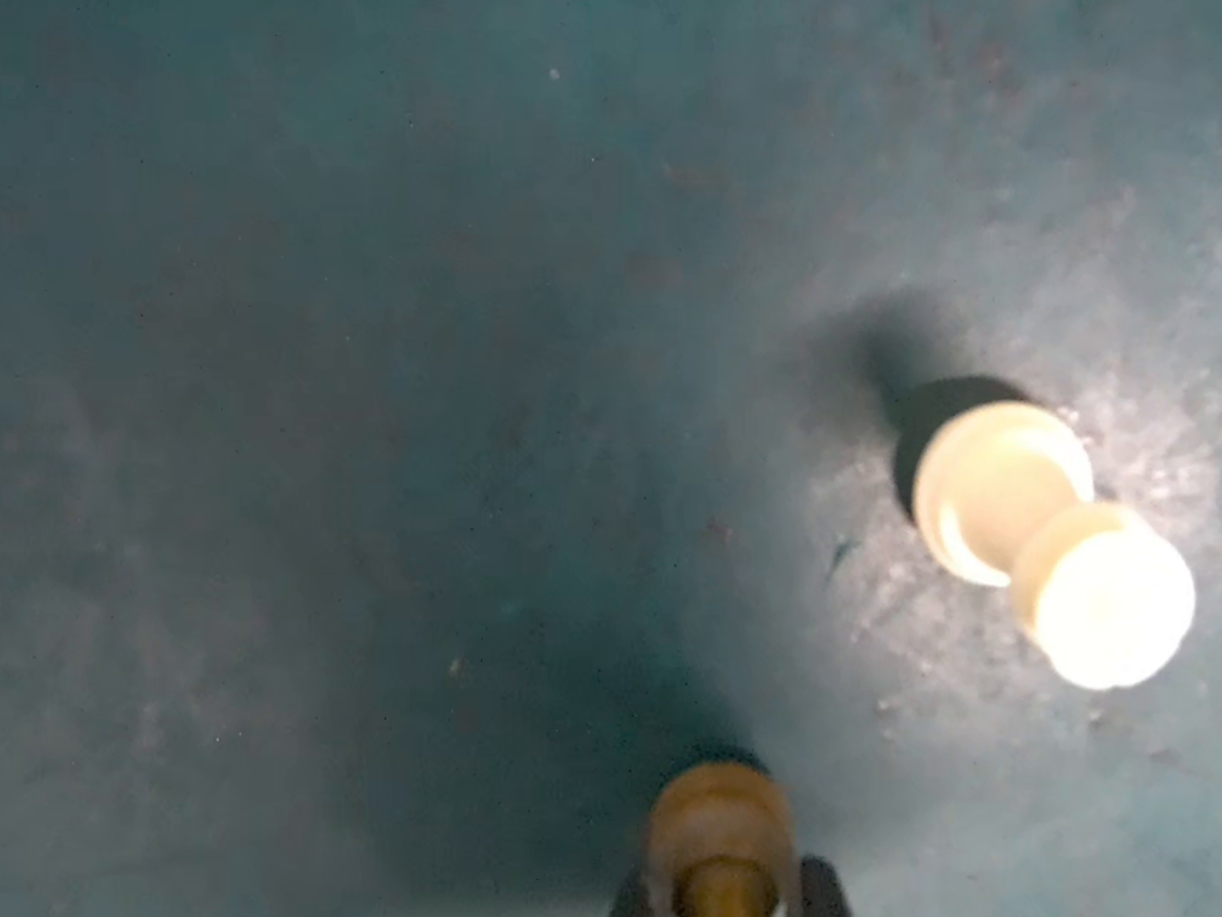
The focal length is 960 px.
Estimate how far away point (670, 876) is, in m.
0.092
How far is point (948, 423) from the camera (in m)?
0.094
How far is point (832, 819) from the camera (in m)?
0.104
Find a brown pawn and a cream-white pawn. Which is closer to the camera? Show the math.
Brown pawn: at (723, 826), depth ≈ 9.3 cm
Cream-white pawn: at (1092, 613), depth ≈ 7.2 cm
Depths: 7.2 < 9.3
Closer: cream-white pawn
